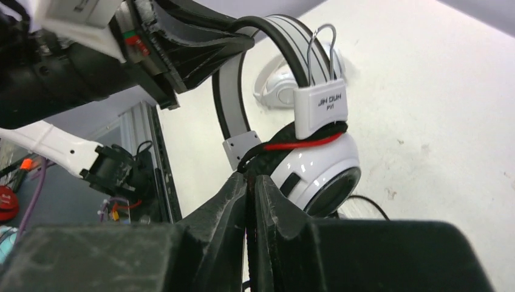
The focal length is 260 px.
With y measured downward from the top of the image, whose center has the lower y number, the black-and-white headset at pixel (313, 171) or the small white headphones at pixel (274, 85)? The small white headphones
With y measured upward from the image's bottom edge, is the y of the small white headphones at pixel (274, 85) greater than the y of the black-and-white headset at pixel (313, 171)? Yes
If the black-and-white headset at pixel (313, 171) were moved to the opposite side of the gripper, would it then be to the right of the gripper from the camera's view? No
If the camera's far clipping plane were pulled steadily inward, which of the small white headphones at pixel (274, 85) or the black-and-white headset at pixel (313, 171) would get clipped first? The small white headphones
